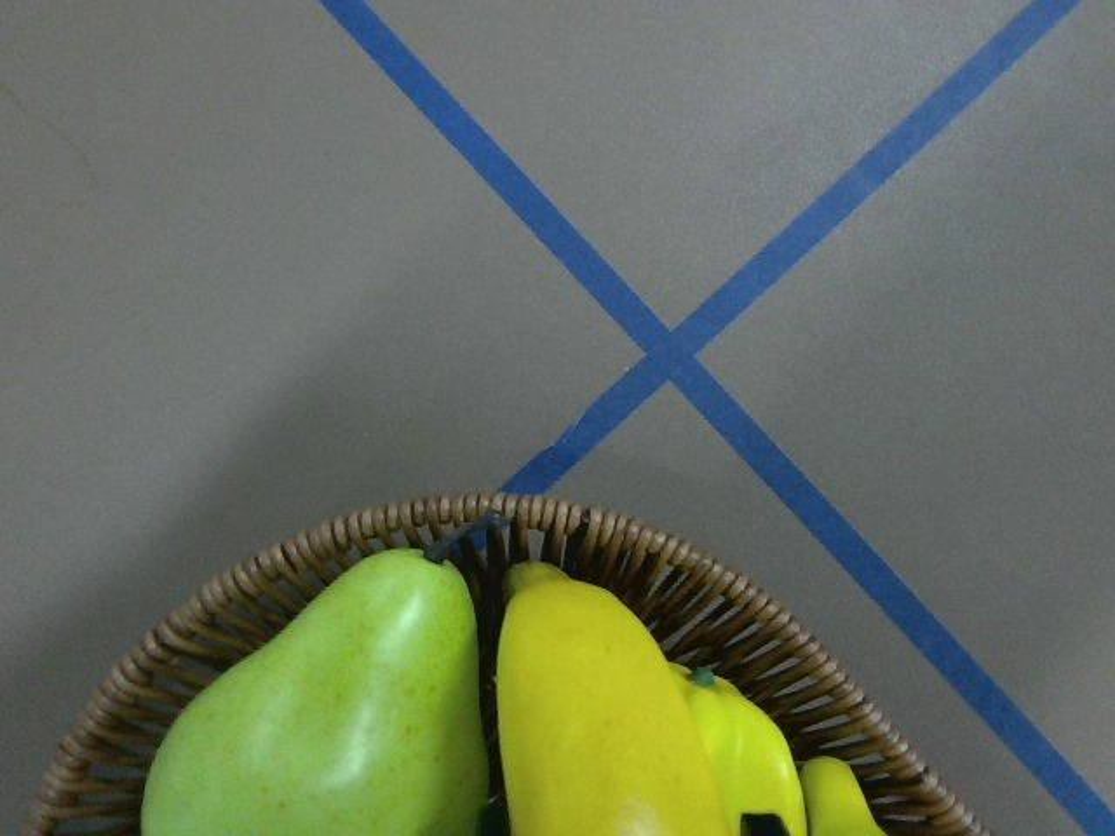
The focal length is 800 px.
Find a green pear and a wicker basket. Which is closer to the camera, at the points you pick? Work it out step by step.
Green pear: pixel (342, 732), depth ≈ 16.4 cm
Wicker basket: pixel (709, 617), depth ≈ 20.9 cm
Compare the depths: 16.4 < 20.9
Closer to the camera: green pear
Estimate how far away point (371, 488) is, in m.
0.239
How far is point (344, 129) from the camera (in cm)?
24.3
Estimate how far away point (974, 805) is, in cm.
23.6
